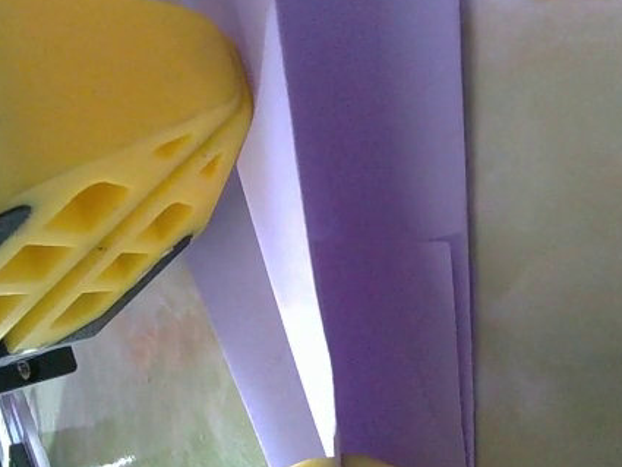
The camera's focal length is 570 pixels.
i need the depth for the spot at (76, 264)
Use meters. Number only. 0.094
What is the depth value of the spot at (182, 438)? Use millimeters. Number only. 173
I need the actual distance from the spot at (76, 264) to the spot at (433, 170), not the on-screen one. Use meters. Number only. 0.059
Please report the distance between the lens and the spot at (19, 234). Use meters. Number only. 0.073
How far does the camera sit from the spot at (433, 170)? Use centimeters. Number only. 8.4
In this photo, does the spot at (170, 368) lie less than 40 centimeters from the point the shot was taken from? Yes
